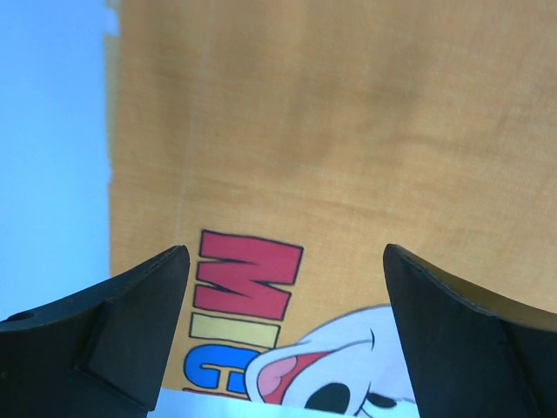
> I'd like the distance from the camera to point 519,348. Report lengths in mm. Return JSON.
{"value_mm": 62}
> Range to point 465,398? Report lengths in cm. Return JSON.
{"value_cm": 8.2}
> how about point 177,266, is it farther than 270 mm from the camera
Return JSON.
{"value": false}
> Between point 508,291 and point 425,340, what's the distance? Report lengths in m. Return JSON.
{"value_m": 0.211}
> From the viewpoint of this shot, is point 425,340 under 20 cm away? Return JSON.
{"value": true}
